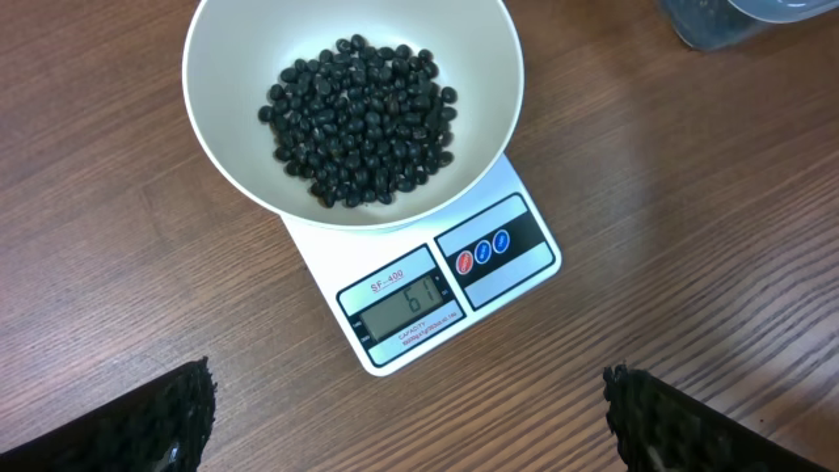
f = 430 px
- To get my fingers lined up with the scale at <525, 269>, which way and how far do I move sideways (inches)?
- Right by 2.8 inches.
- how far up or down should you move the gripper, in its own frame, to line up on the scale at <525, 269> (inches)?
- Down by 2.9 inches.
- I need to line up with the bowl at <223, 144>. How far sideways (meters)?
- Left by 0.100 meters.
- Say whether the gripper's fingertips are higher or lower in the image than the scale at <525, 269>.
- Lower.
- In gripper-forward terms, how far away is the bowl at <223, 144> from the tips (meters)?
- Roughly 0.143 meters.
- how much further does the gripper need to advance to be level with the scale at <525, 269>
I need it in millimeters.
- Roughly 179 millimeters.
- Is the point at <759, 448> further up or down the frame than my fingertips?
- Down.
